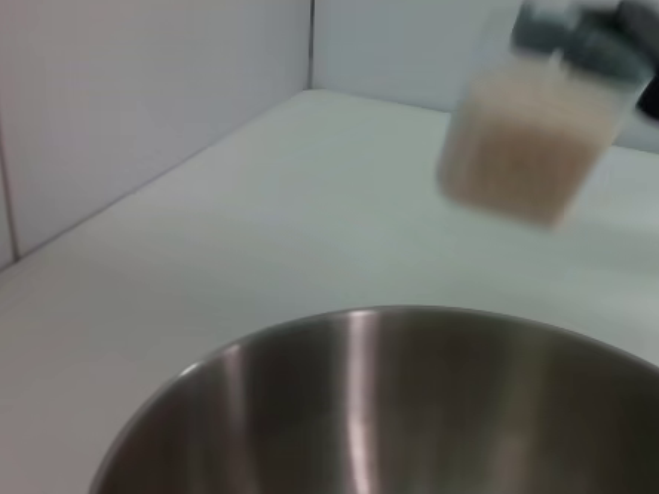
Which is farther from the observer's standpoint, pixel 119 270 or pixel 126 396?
pixel 119 270

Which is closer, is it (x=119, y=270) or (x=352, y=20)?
(x=119, y=270)

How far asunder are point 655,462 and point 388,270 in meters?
0.261

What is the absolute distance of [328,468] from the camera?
1.186 feet

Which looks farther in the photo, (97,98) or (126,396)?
(97,98)

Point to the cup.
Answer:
(523, 138)

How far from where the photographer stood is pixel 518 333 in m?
0.361

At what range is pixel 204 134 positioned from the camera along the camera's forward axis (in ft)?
2.362

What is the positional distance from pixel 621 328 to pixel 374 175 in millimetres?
245

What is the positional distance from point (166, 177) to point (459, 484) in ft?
1.253

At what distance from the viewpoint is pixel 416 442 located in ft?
1.217

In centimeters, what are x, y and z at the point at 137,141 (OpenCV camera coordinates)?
(-13.3, -7.3, 63.9)

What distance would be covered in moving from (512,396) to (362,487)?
0.071m

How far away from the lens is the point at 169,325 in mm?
503

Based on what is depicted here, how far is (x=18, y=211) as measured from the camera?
54.7 centimetres

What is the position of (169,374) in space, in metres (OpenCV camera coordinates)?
(-0.081, 0.065, 0.465)

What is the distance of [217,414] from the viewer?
32.6 cm

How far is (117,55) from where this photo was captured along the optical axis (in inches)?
23.54
